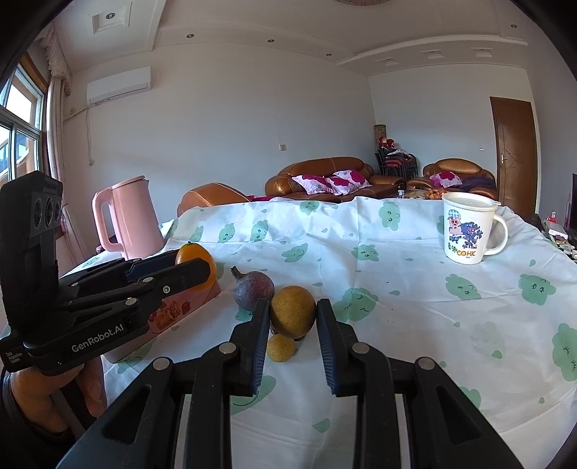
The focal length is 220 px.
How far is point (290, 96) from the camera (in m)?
2.789
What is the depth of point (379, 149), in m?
3.755
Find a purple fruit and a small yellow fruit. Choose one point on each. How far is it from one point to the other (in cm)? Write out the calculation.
Purple fruit: at (253, 290), depth ~ 23.6 cm
Small yellow fruit: at (280, 347), depth ~ 17.7 cm
Gap across the image ~ 5.0 cm
Depth gap = 23.6 - 17.7 = 5.9 cm
Straight-line distance = sqrt(gap across the image**2 + depth gap**2) = sqrt(5.0**2 + 5.9**2) = 7.7 cm
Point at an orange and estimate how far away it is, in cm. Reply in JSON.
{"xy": [191, 254], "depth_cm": 15.8}
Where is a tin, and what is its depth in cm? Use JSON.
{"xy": [173, 310], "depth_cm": 24.4}
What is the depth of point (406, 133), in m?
3.575
